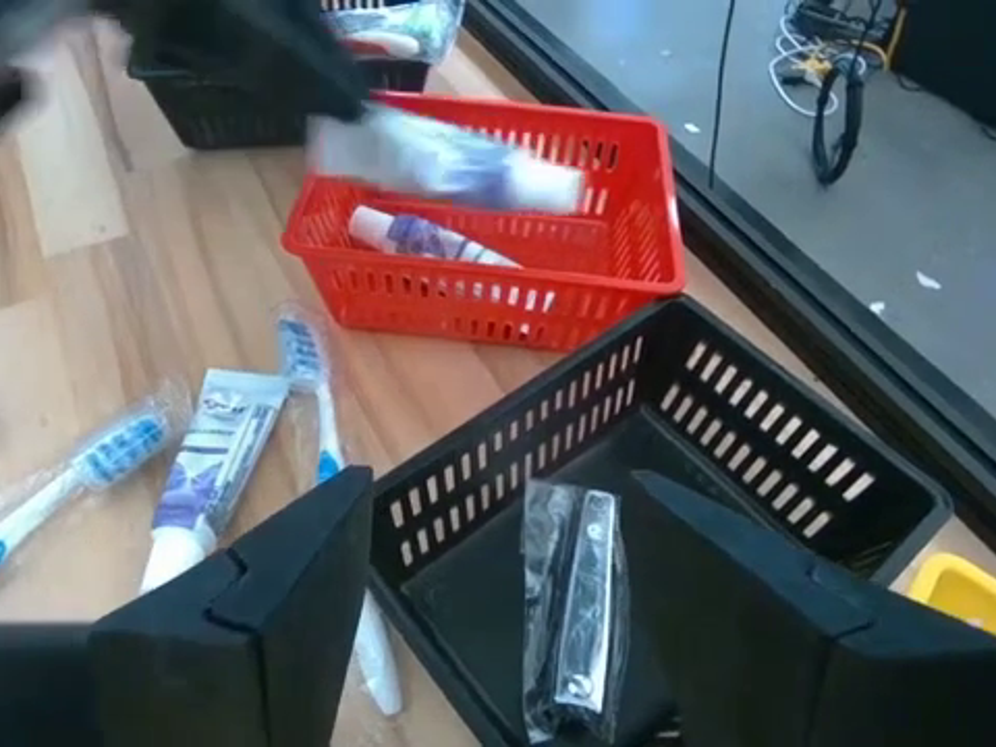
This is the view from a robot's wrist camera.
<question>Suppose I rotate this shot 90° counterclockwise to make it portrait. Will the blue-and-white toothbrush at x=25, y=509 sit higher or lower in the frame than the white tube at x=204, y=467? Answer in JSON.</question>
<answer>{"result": "lower"}</answer>
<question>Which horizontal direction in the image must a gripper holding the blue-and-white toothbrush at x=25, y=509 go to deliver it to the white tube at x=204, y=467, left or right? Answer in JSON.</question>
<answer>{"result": "right"}</answer>
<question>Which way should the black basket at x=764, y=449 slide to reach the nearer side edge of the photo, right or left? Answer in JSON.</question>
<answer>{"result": "right"}</answer>
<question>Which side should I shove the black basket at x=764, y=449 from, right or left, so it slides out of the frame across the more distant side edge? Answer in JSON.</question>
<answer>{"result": "right"}</answer>
